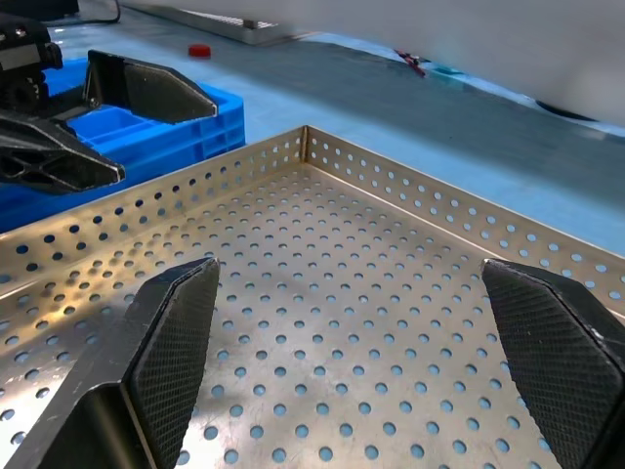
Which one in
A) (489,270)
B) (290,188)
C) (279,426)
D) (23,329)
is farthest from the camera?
(290,188)

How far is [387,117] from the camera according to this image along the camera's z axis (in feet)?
1.571

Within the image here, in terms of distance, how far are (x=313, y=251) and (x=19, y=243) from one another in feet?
0.614

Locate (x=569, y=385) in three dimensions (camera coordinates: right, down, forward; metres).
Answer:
(0.048, 0.027, 0.067)

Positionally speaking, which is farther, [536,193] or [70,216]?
[536,193]

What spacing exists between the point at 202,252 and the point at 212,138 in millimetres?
100

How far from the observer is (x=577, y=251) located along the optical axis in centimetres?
24.2

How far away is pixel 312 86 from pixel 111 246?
39.8 centimetres

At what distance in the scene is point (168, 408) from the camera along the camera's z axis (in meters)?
0.068

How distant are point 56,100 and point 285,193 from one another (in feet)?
0.623

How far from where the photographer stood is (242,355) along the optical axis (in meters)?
0.211

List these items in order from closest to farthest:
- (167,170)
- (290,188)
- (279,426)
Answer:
(279,426) < (167,170) < (290,188)

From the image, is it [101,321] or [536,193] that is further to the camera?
[536,193]

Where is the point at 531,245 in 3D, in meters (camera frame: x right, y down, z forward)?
(0.157, 0.007, 0.260)

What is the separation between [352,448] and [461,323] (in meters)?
0.104

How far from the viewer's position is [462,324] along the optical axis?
23.3cm

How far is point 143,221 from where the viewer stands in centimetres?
28.1

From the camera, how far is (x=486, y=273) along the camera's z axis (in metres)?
0.097

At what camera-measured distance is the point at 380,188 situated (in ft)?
1.072

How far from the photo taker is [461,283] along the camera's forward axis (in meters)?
0.259

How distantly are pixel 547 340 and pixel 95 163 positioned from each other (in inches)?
5.37

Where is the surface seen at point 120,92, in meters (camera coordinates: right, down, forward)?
(-0.093, -0.073, 0.193)

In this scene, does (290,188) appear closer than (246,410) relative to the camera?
No
